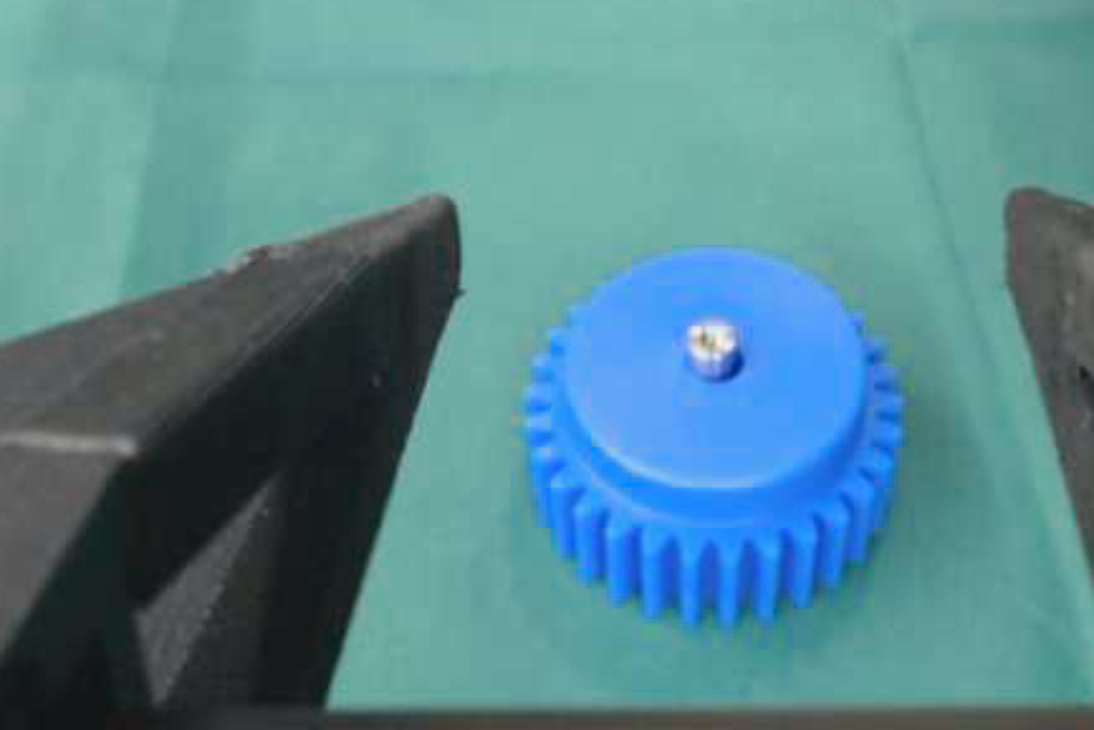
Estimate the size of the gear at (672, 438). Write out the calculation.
Actual size ≈ 8.5 cm
Edge pixels: (526, 438), (900, 438)
Apparent size = 900 - 526 = 374 px
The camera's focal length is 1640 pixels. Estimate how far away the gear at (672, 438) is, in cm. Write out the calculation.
Depth = focal length · actual size / apparent size = 1640 · 8.5 / 374 = 37.3 cm
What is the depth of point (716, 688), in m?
0.362
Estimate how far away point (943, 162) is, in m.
0.470
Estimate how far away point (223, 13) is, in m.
0.497
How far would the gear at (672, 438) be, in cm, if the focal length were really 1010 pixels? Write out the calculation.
Depth = focal length · actual size / apparent size = 1010 · 8.5 / 374 = 23.0 cm
